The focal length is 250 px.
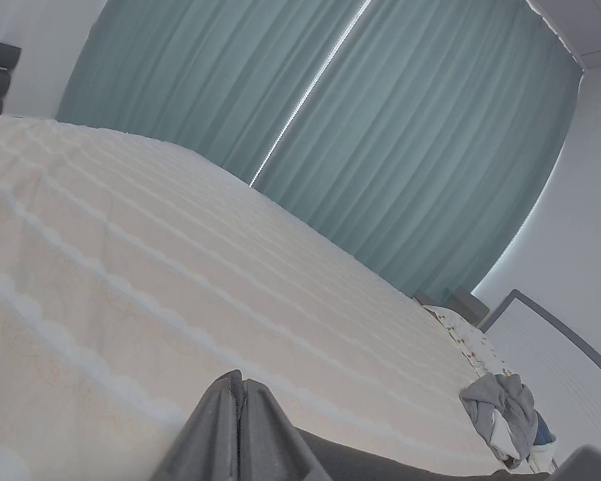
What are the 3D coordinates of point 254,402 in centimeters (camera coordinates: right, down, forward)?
(-1.3, 5.4, 7.3)

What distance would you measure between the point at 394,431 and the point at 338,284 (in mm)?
381

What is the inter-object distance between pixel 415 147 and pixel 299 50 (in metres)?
0.88

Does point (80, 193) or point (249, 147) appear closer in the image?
point (80, 193)

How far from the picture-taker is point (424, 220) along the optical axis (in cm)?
159.9

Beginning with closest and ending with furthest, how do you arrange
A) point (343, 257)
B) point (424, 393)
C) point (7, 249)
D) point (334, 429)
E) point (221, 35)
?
point (7, 249), point (334, 429), point (424, 393), point (343, 257), point (221, 35)

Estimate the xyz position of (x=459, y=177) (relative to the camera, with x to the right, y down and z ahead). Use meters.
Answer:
(1.027, -0.404, 1.521)

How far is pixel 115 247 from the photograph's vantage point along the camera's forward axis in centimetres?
20.4

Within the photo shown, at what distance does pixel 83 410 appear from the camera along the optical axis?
0.265ft

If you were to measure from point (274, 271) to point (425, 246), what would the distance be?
4.970ft

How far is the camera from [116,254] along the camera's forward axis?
7.75 inches

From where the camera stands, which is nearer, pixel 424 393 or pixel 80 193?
pixel 80 193

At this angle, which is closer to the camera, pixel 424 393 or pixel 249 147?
pixel 424 393

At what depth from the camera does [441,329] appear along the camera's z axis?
1.12 m

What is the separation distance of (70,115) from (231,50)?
4.413ft

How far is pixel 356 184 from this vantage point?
1524mm

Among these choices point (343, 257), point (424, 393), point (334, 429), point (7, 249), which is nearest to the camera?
point (7, 249)

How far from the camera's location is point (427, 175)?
1.52 m

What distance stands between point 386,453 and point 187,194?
1.749 ft

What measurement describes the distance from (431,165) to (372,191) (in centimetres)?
41.4

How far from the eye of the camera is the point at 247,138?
1.44m

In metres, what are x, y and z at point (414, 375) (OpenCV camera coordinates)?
(0.226, 0.246, 0.431)

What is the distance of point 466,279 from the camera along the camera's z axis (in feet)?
5.81
